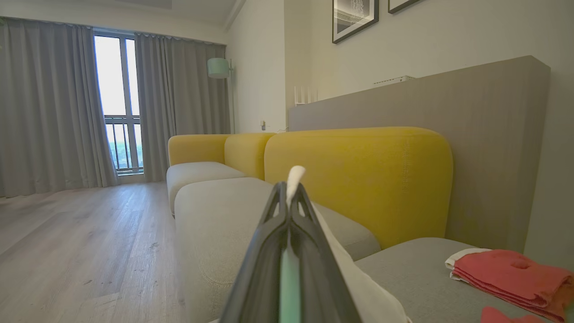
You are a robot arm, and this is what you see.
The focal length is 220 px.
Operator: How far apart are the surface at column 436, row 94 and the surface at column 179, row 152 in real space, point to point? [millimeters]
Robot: 2427
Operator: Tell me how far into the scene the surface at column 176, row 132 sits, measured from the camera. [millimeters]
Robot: 3208
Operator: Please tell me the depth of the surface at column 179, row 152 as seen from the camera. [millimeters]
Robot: 2468
